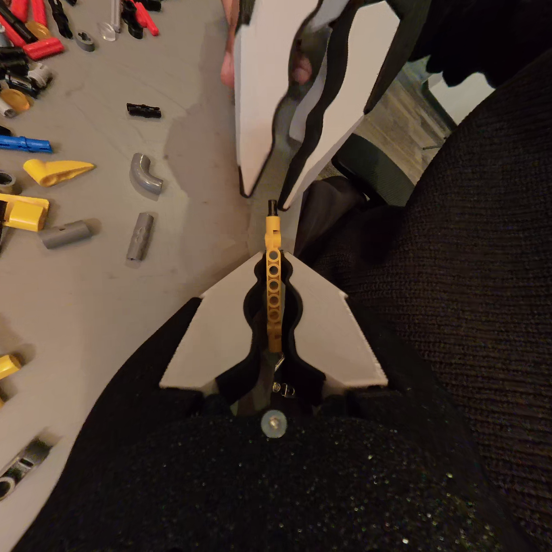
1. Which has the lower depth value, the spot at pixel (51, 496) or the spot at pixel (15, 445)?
The spot at pixel (51, 496).
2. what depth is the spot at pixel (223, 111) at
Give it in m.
Roughly 0.158 m.
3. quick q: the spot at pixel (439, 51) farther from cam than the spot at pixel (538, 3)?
Yes.
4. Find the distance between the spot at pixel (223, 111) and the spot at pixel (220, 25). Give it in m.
Roughly 0.071 m.
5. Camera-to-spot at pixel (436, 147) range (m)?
Roughly 2.300 m.
